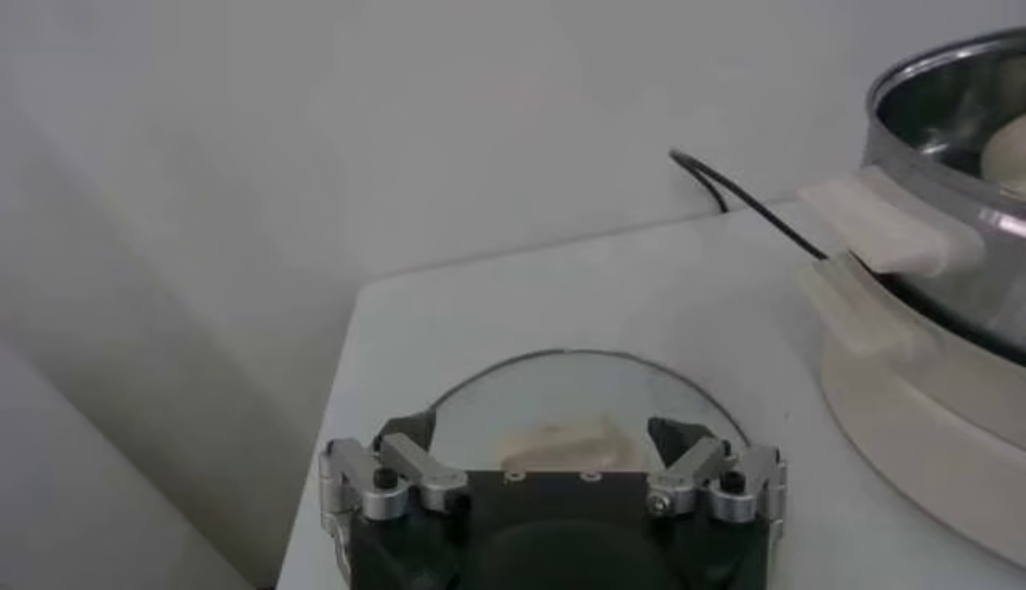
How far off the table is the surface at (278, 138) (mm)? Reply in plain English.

It's 183 mm up.

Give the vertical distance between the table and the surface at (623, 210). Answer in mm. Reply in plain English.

It's 24 mm up.

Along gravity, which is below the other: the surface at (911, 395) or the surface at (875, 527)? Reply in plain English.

It's the surface at (875, 527).

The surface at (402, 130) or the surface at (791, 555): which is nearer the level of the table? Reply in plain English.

It's the surface at (791, 555).

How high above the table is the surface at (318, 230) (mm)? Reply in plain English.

It's 76 mm up.

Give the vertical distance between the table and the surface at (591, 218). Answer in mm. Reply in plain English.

Its height is 22 mm.

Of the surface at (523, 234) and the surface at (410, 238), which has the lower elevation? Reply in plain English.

It's the surface at (523, 234).

